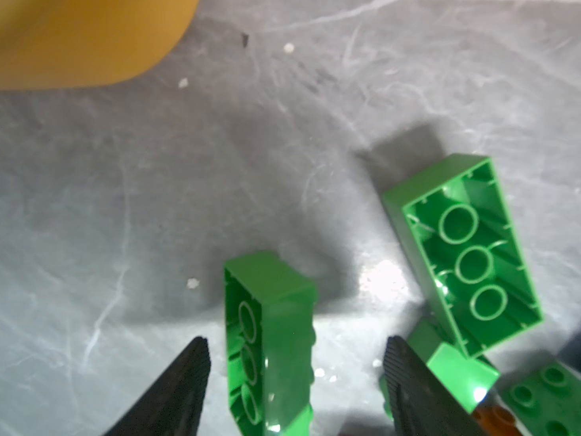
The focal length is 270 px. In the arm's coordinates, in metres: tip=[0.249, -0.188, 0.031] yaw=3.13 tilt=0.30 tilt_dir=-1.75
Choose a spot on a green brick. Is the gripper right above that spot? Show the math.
Green brick: at (263, 289)
Going straight down, the gripper lands at: (298, 354)
Gap right in the picture ~ -0.011 m
Gap up in the picture ~ 0.027 m
Picture right, in the arm's axes = (cos(yaw), sin(yaw)) = (cos(3.13), sin(3.13)) = (-1.000, 0.012)
Picture up, in the arm's axes = (-sin(yaw), cos(yaw)) = (-0.012, -1.000)
Move = gap right * picture right + gap up * picture up = -0.011 * (-1.000, 0.012) + 0.027 * (-0.012, -1.000) = (0.011, -0.027) m
Goal = tip + move = (0.249, -0.188) + (0.011, -0.027) = (0.260, -0.215) m
Distance to move = sqrt(0.011**2 + (-0.027)**2) = 0.029 m
Lined up (within 0.02 m)? 0.029 >= 0.02, so no
